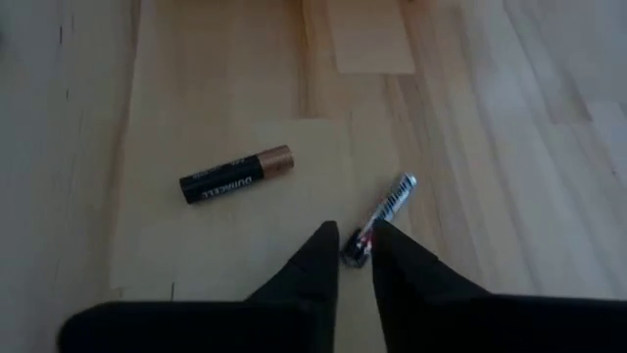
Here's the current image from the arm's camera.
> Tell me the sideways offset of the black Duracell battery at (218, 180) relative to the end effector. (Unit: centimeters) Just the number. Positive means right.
-4.6
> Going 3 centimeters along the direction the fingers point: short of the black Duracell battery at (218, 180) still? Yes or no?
No.
